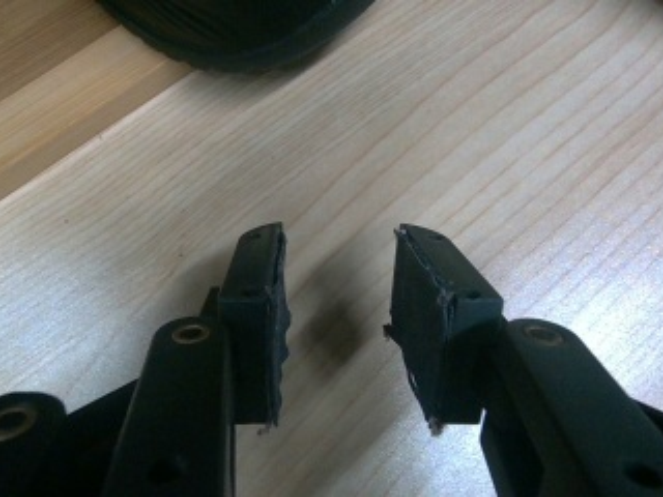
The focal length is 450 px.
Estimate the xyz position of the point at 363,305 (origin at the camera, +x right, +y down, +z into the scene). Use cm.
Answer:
(0.9, 1.6, 12.5)

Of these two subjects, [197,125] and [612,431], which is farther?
[197,125]

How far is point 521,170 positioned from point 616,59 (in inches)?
2.01

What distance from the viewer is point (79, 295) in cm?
12.2

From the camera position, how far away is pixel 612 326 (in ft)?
0.417

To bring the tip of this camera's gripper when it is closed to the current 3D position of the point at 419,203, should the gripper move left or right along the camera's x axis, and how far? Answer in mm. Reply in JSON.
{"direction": "right", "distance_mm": 24}

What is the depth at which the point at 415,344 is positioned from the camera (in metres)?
0.086

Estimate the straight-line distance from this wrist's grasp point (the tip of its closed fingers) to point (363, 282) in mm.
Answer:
15

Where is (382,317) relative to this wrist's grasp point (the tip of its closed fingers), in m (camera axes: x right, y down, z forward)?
(0.013, 0.011, 0.011)

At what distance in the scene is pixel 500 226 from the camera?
133 millimetres

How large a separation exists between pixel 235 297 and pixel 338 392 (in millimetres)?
59

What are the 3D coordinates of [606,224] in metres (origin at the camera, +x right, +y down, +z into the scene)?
(0.078, -0.007, 0.134)

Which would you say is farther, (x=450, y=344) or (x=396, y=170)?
(x=396, y=170)

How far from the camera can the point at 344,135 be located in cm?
13.7

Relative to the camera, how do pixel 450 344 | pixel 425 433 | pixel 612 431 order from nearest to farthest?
pixel 612 431 < pixel 450 344 < pixel 425 433

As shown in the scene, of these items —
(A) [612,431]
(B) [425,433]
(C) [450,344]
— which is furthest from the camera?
(B) [425,433]

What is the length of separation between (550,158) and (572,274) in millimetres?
35

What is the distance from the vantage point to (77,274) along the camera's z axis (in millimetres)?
123

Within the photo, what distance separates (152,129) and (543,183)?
11.9 centimetres

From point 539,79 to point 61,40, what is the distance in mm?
151

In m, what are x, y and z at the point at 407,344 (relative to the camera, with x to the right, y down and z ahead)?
(0.015, 0.019, 0.091)

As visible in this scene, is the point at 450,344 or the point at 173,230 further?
the point at 173,230

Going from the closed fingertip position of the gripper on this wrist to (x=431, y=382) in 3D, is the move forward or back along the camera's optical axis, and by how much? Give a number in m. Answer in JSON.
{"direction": "back", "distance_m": 0.035}

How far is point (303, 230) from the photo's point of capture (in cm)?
12.9

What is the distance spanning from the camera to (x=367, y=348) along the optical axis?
12.2cm

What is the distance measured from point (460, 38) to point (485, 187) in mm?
51

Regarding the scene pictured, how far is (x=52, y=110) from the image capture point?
0.407 feet
